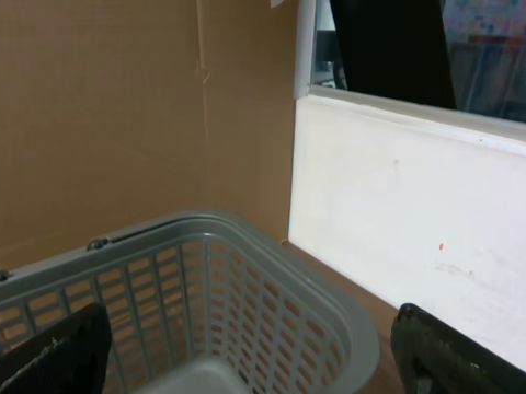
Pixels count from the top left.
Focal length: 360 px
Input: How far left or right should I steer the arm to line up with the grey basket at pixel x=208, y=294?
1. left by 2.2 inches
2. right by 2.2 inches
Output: 1
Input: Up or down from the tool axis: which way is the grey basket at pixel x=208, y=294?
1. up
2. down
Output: 2
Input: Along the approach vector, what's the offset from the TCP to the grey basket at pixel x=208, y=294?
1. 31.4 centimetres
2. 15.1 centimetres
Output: 1
